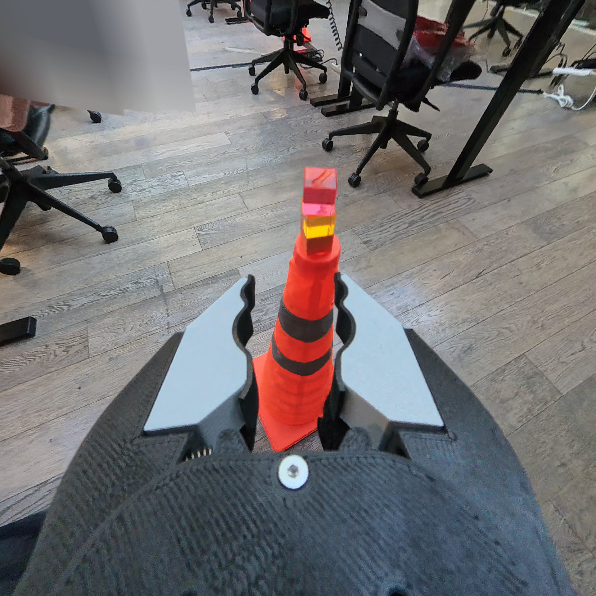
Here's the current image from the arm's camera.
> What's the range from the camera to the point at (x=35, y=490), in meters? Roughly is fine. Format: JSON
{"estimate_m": 0.69}
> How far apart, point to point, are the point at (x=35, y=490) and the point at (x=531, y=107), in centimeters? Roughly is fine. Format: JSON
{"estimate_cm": 362}
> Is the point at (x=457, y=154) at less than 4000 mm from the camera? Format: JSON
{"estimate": true}
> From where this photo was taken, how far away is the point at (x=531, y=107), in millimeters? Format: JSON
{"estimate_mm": 2042}
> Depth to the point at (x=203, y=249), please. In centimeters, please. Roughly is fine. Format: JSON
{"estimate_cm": 116}
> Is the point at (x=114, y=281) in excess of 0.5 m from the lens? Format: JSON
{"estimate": true}
